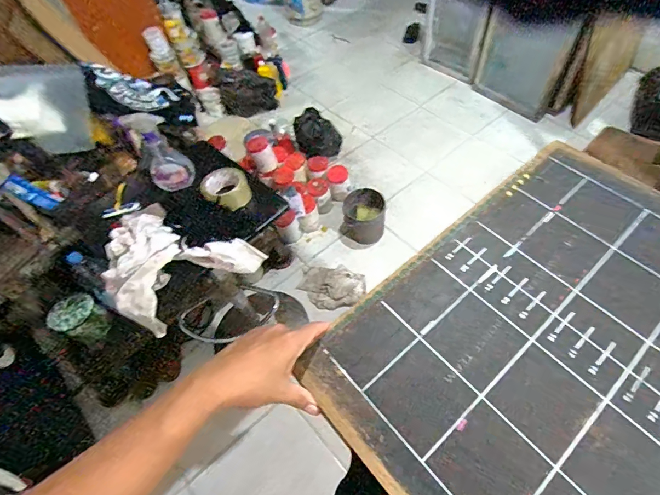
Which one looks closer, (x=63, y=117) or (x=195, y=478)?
(x=63, y=117)

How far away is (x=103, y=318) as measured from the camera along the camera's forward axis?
1.356m

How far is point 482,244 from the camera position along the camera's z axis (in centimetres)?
55.6

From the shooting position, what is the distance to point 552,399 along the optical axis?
426 millimetres

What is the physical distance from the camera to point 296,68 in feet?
8.903

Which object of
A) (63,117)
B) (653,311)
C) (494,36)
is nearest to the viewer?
(653,311)

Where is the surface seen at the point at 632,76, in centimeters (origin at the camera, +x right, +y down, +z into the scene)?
(177.8, -100.1, 209.6)

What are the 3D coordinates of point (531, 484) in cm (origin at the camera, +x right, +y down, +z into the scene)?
(21.0, 24.7, 38.4)

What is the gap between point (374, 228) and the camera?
1.718 meters

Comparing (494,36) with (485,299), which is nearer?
(485,299)

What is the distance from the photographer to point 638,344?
0.443m

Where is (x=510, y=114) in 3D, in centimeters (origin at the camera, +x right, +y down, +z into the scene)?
(108.1, -79.4, 220.7)

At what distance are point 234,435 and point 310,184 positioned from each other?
3.634 feet

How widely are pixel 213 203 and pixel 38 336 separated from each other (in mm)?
800

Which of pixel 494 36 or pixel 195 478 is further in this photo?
pixel 494 36

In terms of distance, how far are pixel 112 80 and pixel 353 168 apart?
122.2cm

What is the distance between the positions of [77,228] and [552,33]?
230.5cm

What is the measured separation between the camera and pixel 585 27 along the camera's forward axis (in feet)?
5.732

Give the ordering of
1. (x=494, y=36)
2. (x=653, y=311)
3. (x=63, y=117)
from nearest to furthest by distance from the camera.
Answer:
(x=653, y=311), (x=63, y=117), (x=494, y=36)

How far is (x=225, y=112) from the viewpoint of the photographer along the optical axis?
2579mm

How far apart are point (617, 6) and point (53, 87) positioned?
7.278 ft

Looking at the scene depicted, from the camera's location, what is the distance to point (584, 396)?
0.422 m

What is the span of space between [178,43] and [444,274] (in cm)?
240.2
